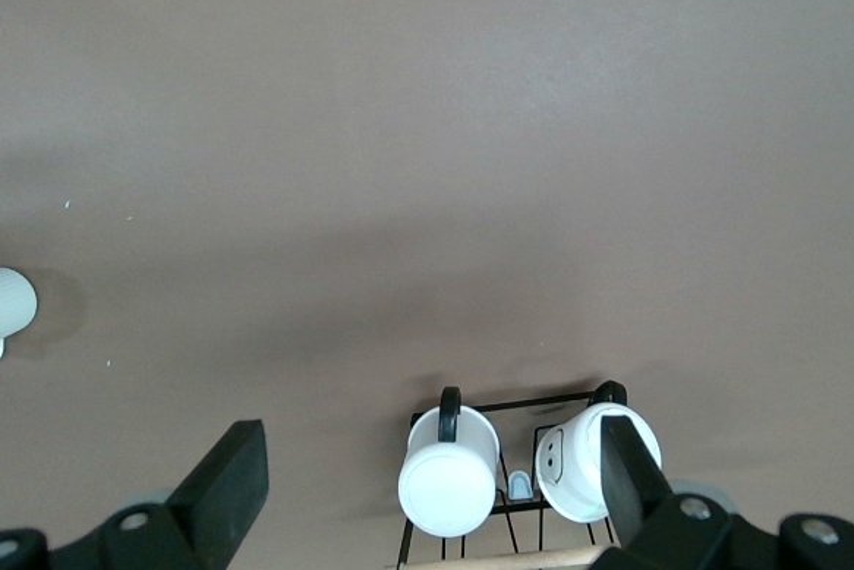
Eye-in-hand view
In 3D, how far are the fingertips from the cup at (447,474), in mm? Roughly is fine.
I estimate 380 mm.

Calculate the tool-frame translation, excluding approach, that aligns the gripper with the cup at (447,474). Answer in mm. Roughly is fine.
You'd move 9 mm left and 205 mm down.

